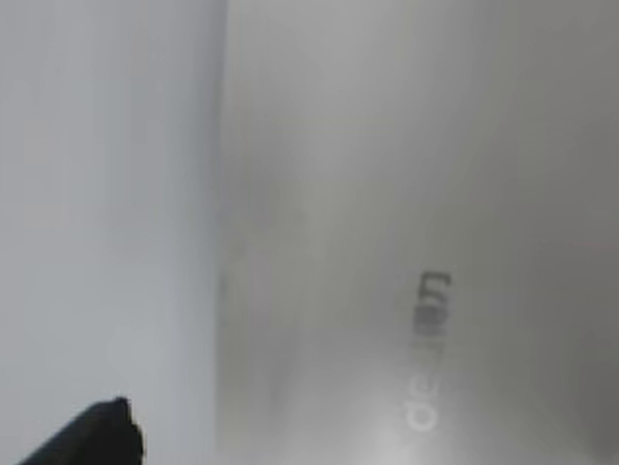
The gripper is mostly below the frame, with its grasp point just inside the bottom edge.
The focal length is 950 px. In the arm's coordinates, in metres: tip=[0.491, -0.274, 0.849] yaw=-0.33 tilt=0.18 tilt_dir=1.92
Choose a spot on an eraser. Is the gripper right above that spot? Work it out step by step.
Eraser: pixel (455, 276)
Spot straight below the gripper: (402, 400)
Error right in the picture ≈ 0.007 m
Error up in the picture ≈ 0.018 m
Picture right, in the arm's axes = (cos(yaw), sin(yaw)) = (cos(-0.33), sin(-0.33)) = (0.946, -0.324)
Picture up, in the arm's axes = (-sin(yaw), cos(yaw)) = (0.324, 0.946)
Move = error right * picture right + error up * picture up = 0.007 * (0.946, -0.324) + 0.018 * (0.324, 0.946) = (0.012, 0.015) m
Goal = tip + move = (0.491, -0.274) + (0.012, 0.015) = (0.503, -0.259) m
Distance to move = sqrt(0.012^2 + 0.015^2) = 0.019 m
Lined up (within 0.02 m)? 0.019 < 0.02, so yes
